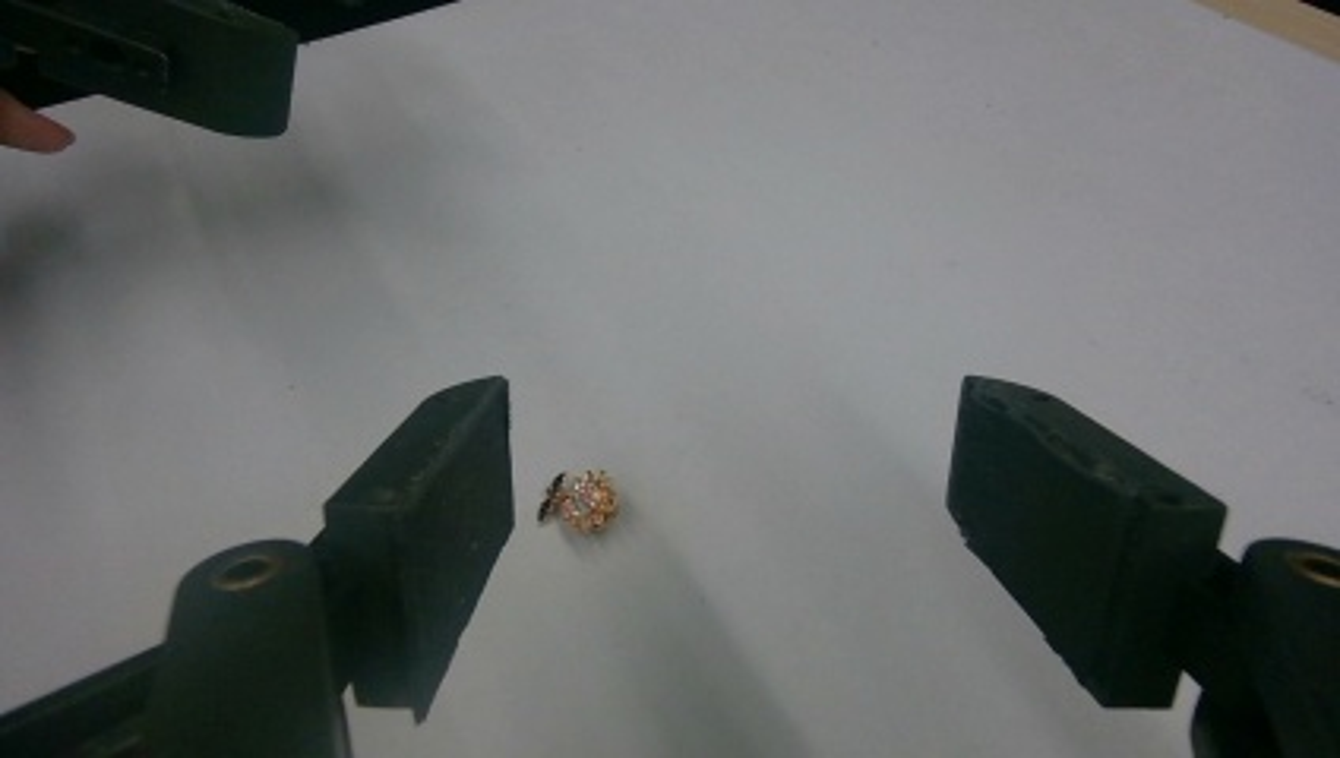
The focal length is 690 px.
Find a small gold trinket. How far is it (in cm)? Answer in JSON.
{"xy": [579, 497], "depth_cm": 16.7}
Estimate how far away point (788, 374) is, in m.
0.192
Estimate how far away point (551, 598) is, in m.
0.156
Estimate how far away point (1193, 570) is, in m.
0.067
